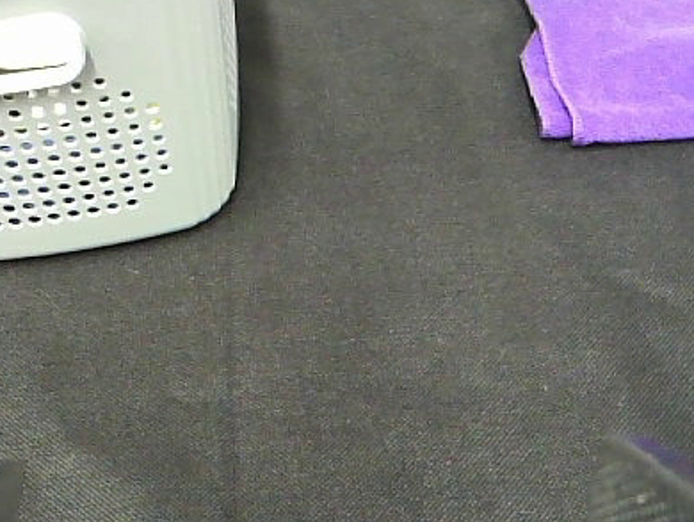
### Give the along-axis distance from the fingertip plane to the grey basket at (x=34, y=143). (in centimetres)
30.8

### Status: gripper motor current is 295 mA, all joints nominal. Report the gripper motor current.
The gripper motor current is 295 mA.

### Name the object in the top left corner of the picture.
It is a light grey plastic basket or bin with rows of small holes.

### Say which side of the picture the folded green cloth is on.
The folded cloth is on the right side, but it is purple rather than green.

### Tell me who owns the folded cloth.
I can't tell who owns the folded cloth from a photo.

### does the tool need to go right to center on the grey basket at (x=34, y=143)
No

